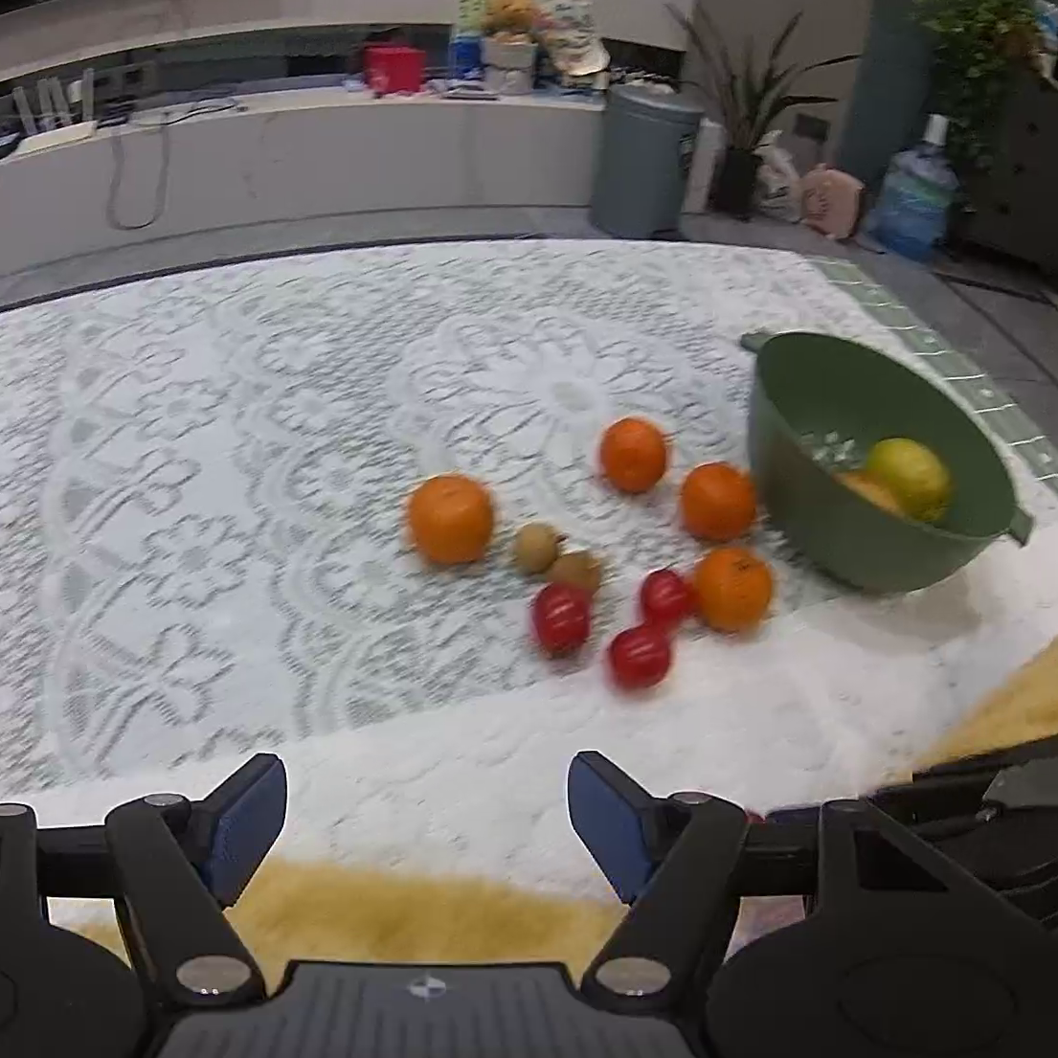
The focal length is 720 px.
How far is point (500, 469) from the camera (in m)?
0.425
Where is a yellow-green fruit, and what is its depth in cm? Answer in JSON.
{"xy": [903, 465], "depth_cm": 37.4}
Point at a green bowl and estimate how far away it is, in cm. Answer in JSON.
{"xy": [813, 388], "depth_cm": 43.8}
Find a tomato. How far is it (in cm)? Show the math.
Location: (563, 608)
Opposite edges: (561, 583), (561, 654)
Size in pixels = 654 - 583 = 71 px
Actual size ~ 3.4 cm
Depth = focal length * actual size / size in pixels = 720 * 3.4 / 71 = 34.5 cm
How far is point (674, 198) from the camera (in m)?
1.553
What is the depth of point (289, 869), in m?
0.241
